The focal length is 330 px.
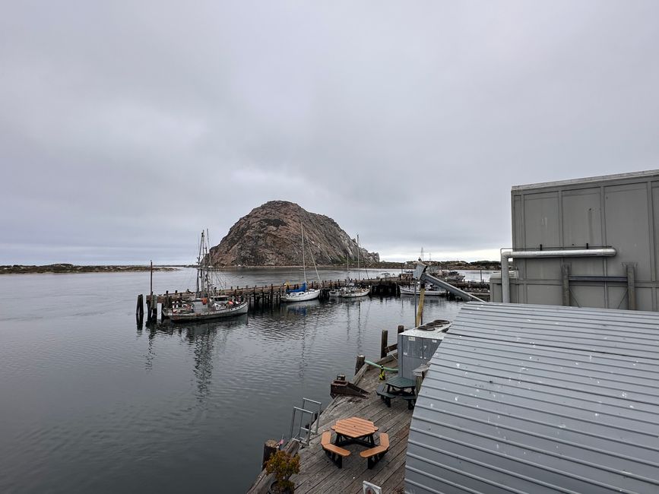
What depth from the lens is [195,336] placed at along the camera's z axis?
41.0 metres

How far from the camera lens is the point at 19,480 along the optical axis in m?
13.7

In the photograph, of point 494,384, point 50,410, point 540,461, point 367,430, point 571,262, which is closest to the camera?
point 540,461

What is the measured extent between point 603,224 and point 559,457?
31.2ft

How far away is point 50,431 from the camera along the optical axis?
17766 millimetres

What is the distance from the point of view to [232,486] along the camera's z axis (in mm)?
13414

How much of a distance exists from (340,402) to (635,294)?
1176 cm

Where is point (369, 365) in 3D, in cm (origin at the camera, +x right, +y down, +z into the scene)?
(228, 685, 1894)

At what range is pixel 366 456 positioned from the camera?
9.12 meters

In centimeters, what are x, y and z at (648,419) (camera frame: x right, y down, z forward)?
(536, 289, 552)

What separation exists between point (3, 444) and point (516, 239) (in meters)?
25.9

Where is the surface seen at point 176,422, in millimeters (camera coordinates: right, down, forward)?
(-8721, 10001, 18766)

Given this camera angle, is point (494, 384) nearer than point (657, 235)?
Yes

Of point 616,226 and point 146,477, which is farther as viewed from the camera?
point 146,477

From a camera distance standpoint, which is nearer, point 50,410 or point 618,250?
point 618,250

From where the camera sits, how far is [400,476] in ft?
30.2

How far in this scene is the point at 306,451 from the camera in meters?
10.6

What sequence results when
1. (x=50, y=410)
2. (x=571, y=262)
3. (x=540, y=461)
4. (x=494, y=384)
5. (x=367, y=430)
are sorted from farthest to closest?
1. (x=50, y=410)
2. (x=571, y=262)
3. (x=367, y=430)
4. (x=494, y=384)
5. (x=540, y=461)

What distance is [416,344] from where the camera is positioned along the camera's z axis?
15.8 m

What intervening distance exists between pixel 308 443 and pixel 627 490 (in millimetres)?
8379

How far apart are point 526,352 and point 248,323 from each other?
45.5 metres

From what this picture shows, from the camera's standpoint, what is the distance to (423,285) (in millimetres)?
21250

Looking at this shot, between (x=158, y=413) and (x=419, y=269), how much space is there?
58.6 ft
